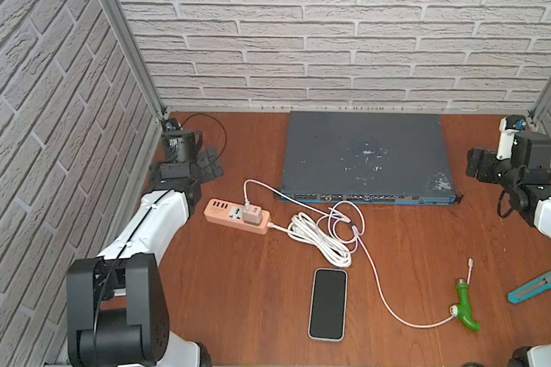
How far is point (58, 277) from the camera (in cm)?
81.8
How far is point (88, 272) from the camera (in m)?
0.446
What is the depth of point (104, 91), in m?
0.985
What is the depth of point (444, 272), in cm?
91.3
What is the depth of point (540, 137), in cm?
70.4
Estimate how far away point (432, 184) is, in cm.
101.6
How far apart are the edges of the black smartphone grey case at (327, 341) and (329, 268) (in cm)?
15.0
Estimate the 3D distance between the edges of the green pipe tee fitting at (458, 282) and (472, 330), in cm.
9.6
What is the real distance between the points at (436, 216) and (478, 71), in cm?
45.6
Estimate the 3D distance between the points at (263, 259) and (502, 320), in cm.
54.3
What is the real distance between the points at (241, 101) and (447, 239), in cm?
73.3
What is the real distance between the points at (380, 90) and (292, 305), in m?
0.669
